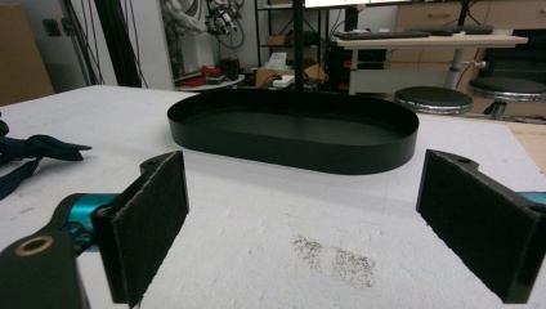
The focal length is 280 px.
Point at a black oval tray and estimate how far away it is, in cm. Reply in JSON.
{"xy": [292, 129], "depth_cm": 35.5}
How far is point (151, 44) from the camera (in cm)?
212.1
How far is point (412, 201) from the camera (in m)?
0.212
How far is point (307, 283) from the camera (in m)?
0.152
